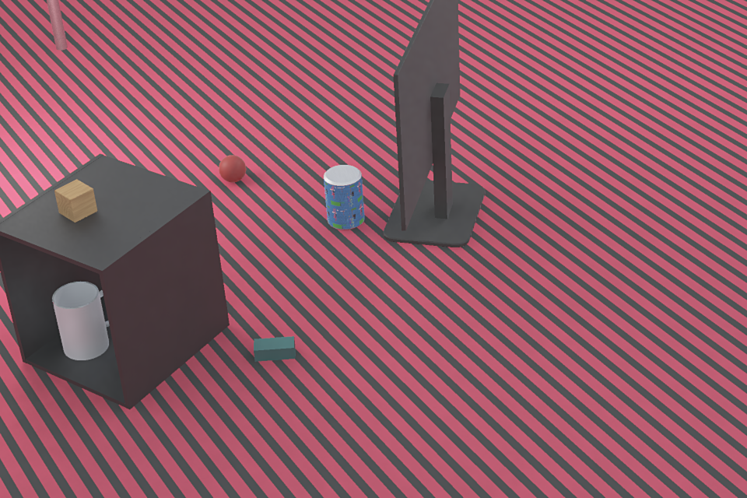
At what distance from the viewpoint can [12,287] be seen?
2.466 m

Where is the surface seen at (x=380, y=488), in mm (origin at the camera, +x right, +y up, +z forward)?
(10, -371, 2243)

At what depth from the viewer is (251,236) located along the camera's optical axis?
284.2 centimetres

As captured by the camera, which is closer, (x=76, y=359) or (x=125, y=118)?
(x=76, y=359)

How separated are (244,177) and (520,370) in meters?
0.851

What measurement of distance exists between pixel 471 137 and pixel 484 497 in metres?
1.091

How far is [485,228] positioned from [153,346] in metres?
0.733

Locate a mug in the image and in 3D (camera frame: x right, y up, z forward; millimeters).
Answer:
(81,320), at (-503, -122, 2485)

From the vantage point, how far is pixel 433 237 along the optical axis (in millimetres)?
2784

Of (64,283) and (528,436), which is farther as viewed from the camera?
(64,283)

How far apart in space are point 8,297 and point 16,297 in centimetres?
1.6

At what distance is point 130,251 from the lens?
2312mm

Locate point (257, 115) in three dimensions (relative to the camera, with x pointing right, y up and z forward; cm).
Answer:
(-25.9, 29.9, 324.1)

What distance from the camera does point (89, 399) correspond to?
2.458 m

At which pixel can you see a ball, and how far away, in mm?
(232, 168), 2974 mm

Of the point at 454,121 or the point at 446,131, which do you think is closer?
the point at 446,131

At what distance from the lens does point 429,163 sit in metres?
2.749

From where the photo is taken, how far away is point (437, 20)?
269.7 centimetres

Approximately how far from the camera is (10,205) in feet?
9.791
